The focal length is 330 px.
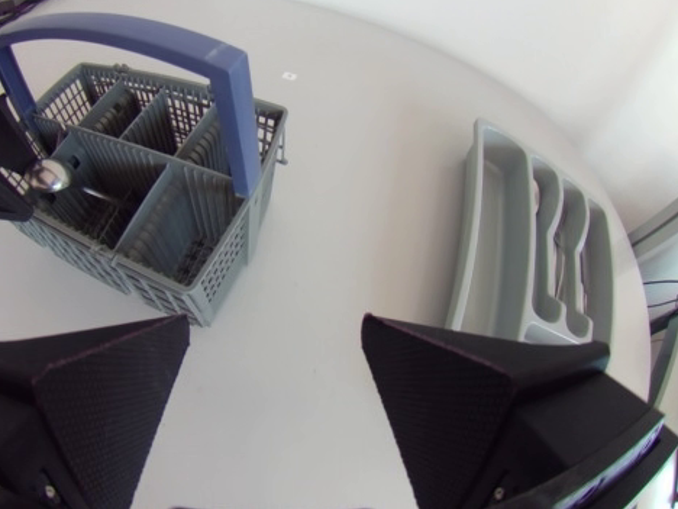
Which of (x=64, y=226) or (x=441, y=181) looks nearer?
(x=64, y=226)

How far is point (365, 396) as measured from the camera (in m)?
0.27

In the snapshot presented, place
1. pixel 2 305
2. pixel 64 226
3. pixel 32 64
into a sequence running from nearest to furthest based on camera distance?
pixel 64 226, pixel 2 305, pixel 32 64

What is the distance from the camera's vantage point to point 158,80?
0.695 ft

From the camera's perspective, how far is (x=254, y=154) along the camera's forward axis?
0.16 meters

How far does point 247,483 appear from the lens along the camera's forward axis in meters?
0.22

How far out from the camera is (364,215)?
344mm

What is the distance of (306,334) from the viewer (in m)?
0.28

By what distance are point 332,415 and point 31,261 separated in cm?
33.5

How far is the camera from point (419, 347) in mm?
83

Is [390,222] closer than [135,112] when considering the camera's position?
No

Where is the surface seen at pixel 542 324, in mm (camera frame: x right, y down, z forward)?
(219, 74, 297)

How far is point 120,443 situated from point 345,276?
0.26m

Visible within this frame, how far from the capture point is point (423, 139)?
0.42 meters

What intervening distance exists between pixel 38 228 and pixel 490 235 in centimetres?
45.6

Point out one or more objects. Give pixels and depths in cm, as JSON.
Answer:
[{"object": "basket", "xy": [184, 210], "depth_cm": 22.6}]

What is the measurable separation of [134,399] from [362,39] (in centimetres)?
60.7

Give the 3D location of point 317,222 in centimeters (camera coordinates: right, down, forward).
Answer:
(-2.1, -3.2, 32.7)
